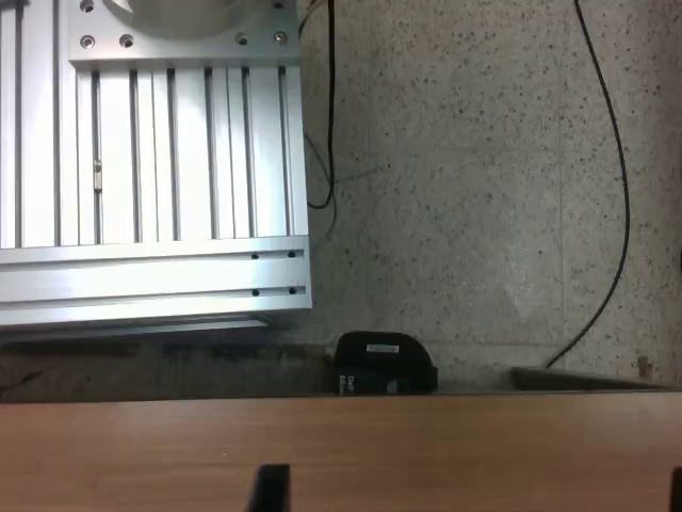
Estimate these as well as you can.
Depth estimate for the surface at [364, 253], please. Depth: 52.2 inches.
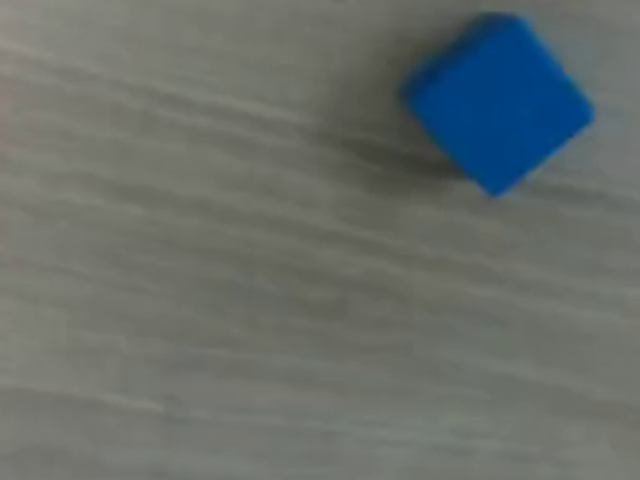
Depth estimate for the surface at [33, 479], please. Depth: 10.6 inches.
